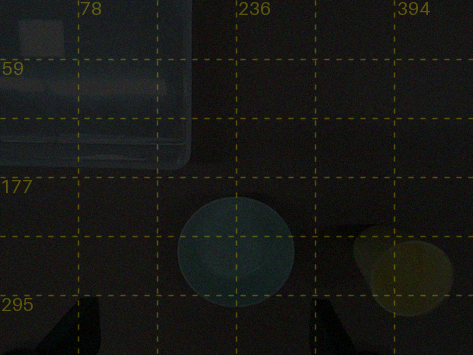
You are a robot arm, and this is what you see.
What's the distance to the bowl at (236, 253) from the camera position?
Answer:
About 43.2 centimeters
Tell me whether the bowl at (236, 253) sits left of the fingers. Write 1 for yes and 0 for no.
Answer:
0
